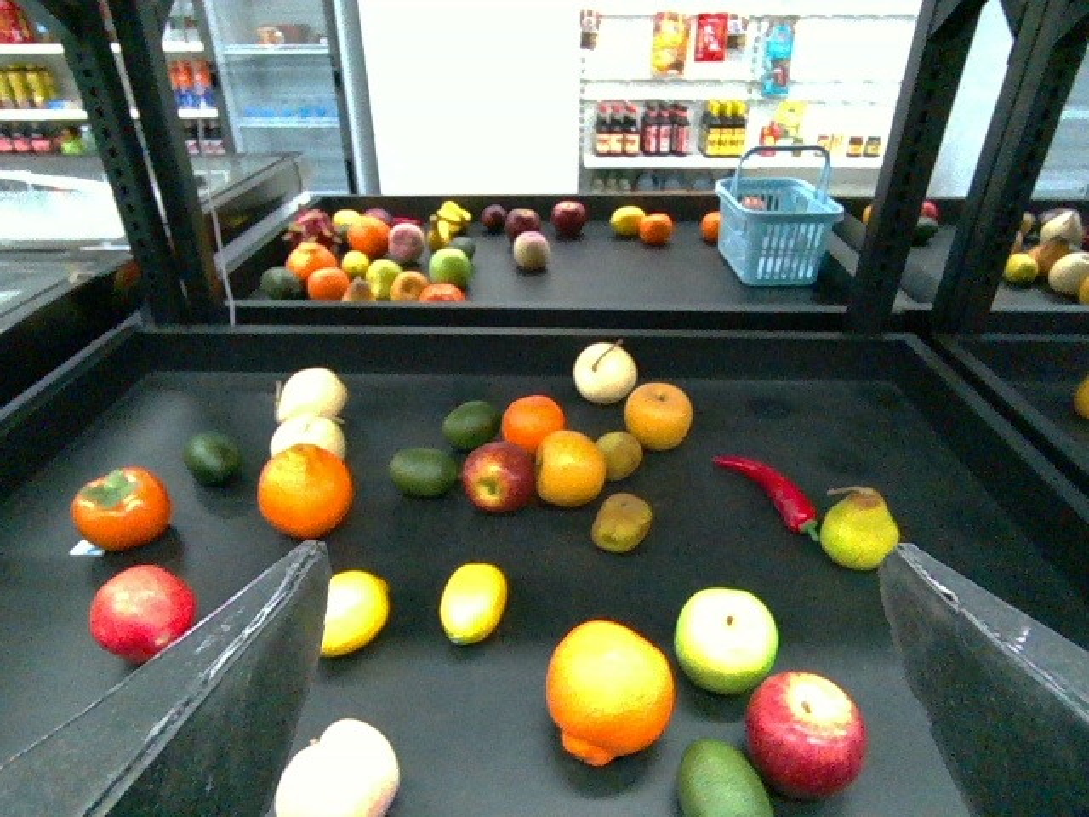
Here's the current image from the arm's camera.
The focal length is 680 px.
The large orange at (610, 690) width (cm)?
10 centimeters
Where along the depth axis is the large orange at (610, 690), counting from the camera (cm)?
49 centimeters
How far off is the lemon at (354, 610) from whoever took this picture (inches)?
23 inches
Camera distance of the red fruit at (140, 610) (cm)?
56 centimeters
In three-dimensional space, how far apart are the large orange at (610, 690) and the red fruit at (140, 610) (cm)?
39 centimeters
